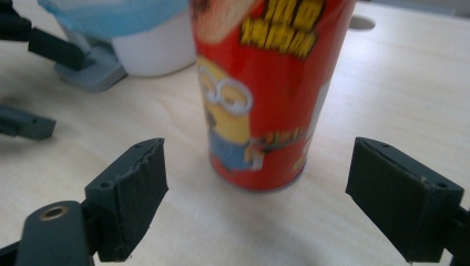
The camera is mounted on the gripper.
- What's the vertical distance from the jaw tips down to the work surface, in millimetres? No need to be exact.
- The tips are 50 millimetres up.
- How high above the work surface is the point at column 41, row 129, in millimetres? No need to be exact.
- Its height is 17 millimetres.
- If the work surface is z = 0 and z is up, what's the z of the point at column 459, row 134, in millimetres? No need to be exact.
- It's 0 millimetres up.
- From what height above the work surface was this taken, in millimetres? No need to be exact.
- It's 138 millimetres up.
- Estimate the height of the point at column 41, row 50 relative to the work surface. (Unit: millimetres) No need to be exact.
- Its height is 33 millimetres.
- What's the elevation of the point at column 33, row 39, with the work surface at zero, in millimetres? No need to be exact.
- It's 42 millimetres up.
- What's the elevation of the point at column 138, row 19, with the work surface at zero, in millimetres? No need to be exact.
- It's 61 millimetres up.
